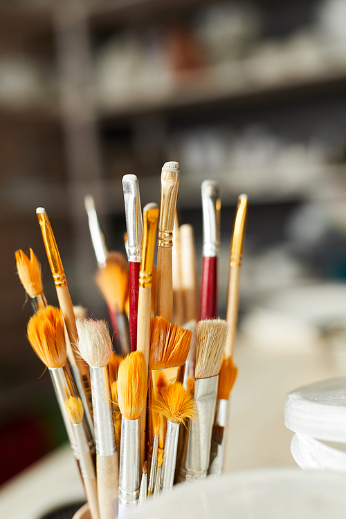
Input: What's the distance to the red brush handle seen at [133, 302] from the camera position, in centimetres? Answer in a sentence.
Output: Relative to the camera, the red brush handle seen at [133, 302] sits at a depth of 28.7 cm.
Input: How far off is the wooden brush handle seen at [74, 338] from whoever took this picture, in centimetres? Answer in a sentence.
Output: Measured from the camera, the wooden brush handle seen at [74, 338] is 29.5 cm away.
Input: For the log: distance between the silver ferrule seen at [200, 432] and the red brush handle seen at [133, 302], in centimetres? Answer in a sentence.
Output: distance from the silver ferrule seen at [200, 432] to the red brush handle seen at [133, 302] is roughly 6.6 cm
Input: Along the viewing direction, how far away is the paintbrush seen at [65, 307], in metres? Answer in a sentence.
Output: The estimated depth of the paintbrush seen at [65, 307] from the camera is 0.294 m.
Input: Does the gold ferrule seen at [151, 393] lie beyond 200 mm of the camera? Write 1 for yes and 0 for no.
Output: 1
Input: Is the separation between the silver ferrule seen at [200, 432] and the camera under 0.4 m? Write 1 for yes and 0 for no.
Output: 1
